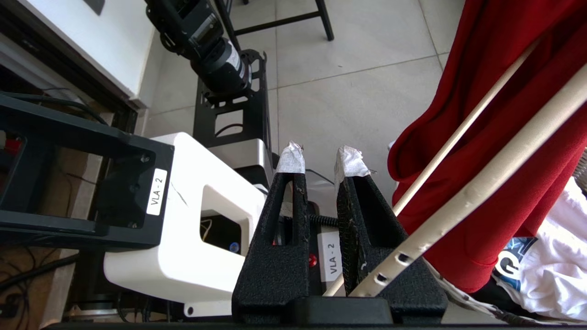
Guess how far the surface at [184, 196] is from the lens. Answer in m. 0.269 m
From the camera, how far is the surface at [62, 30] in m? 0.985 m
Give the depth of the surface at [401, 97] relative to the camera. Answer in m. 1.018 m
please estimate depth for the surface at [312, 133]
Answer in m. 1.052 m
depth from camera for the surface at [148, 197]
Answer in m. 0.237 m
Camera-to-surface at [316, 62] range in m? 1.184 m
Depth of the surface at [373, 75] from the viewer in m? 1.085 m
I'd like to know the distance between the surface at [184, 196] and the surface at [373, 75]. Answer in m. 0.973 m
